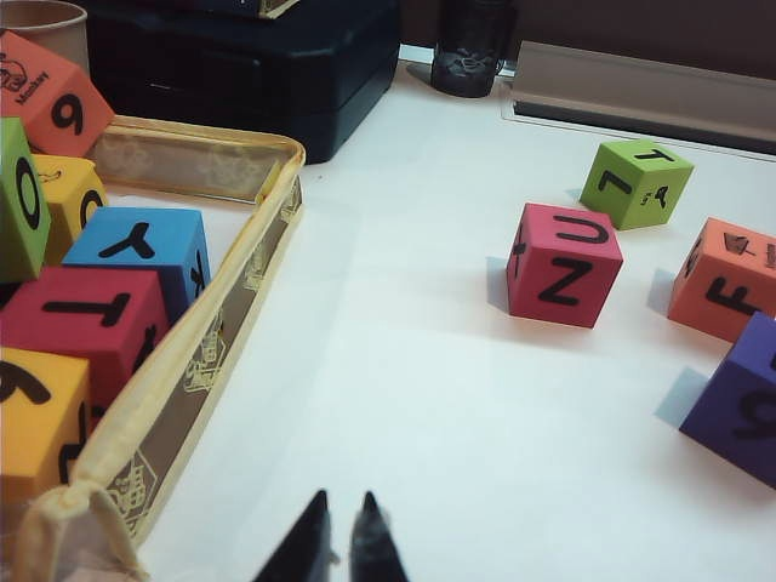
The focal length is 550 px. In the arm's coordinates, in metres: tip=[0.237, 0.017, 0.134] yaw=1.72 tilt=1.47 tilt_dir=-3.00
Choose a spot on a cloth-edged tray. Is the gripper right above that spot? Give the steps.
Cloth-edged tray: at (193, 353)
Where the gripper would land: below the image
Gap right in the image ≈ -0.065 m
Gap up in the image ≈ 0.104 m
Image right, in the arm's axes = (cos(yaw), sin(yaw)) = (cos(1.72), sin(1.72)) = (-0.149, 0.989)
Image up, in the arm's axes = (-sin(yaw), cos(yaw)) = (-0.989, -0.149)
Move = gap right · image right + gap up · image up = -0.065 · (-0.149, 0.989) + 0.104 · (-0.989, -0.149) = (-0.093, -0.080) m
Target = tip + move = (0.237, 0.017) + (-0.093, -0.080) = (0.144, -0.063) m
Length of the move = √((-0.093)² + (-0.080)²) = 0.123 m
Lined up (within 0.02 m)? 0.123 ≥ 0.02, so no
